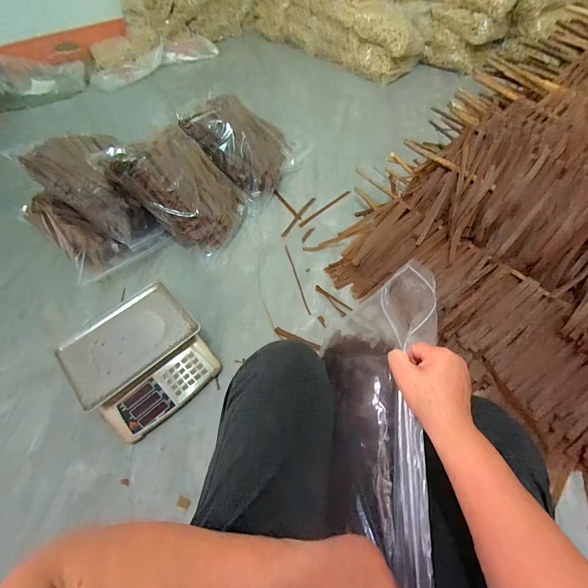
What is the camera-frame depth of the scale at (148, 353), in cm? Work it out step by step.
Opposite edges: (82, 407), (200, 325)
Physical size parallel to the image plane ≈ 40.8 cm
Size in the image = √((200 − 82)² + (407 − 325)²) = 144 px
Focal length ≈ 300 px
Distance from the camera = focal length × physical size / size in the image = 300 × 40.8 / 144 = 85.0 cm
